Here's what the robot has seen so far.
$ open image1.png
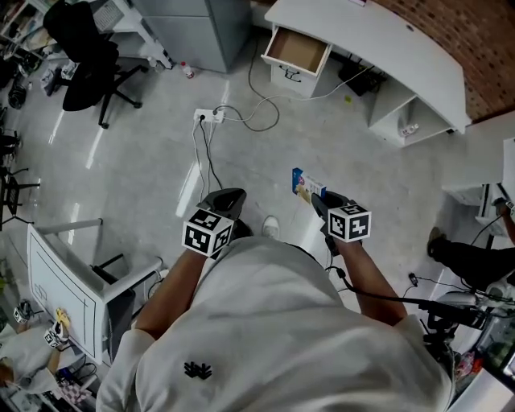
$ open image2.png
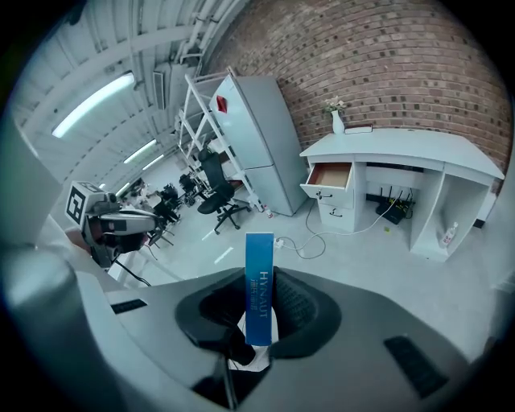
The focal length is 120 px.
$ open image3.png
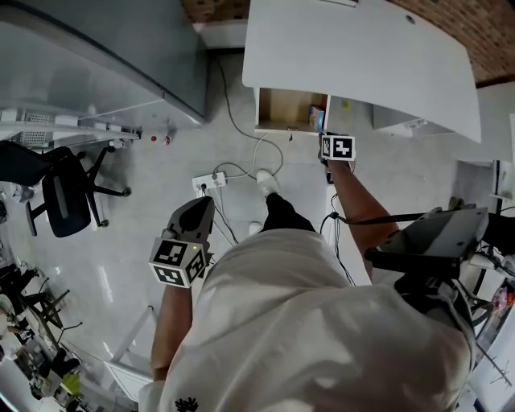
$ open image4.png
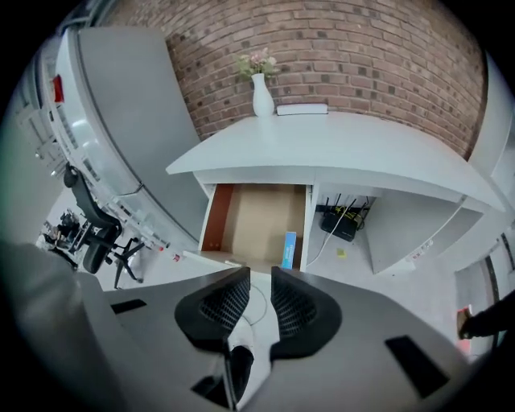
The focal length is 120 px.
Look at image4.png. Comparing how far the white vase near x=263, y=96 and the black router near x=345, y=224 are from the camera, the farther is the black router.
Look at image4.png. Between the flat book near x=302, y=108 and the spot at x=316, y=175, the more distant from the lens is the flat book near x=302, y=108.
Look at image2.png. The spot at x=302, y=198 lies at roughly 5 ft from the camera.
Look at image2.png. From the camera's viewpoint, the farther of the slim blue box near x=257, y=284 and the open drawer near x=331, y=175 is the open drawer.
